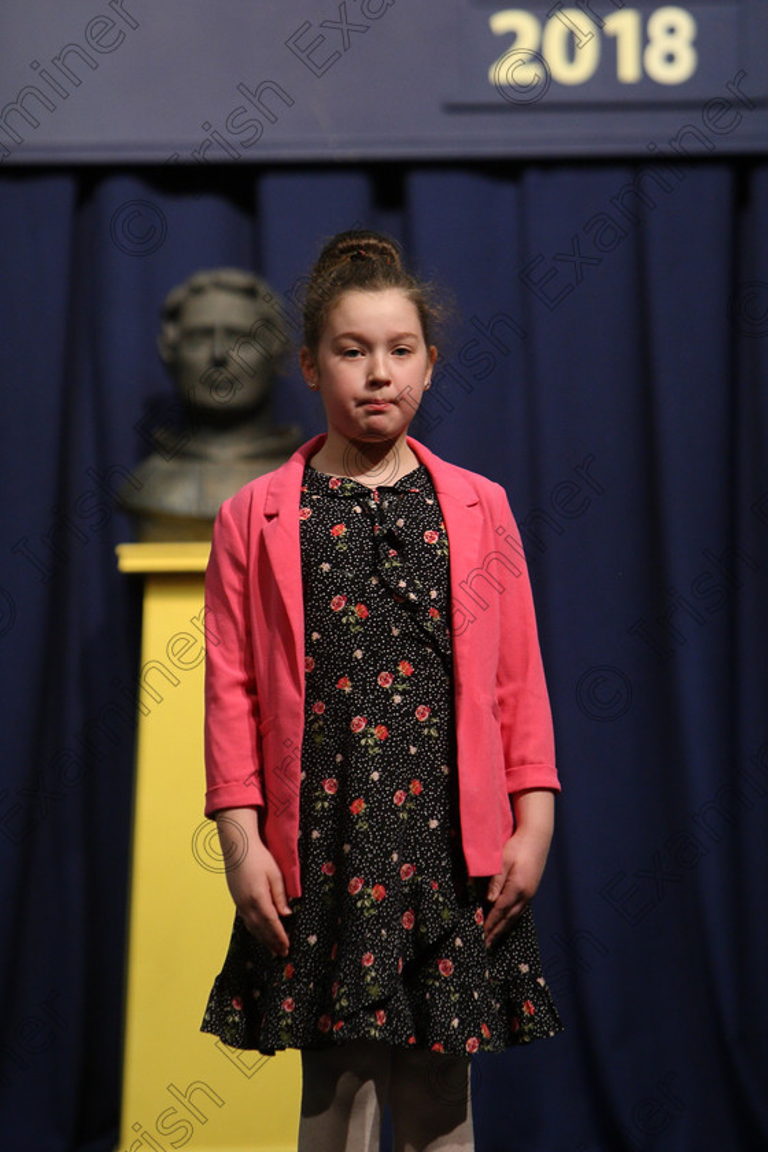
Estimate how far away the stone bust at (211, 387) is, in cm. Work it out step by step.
Edges: (251, 272), (192, 539)
Actual size ≈ 33.9 cm
Apparent size = sqrt((251 - 192)^2 + (539 - 272)^2) = 273 px
Focal length ≈ 6520 px
Distance from the camera = focal length * actual size / apparent size = 6520 * 33.9 / 273 = 809.6 cm
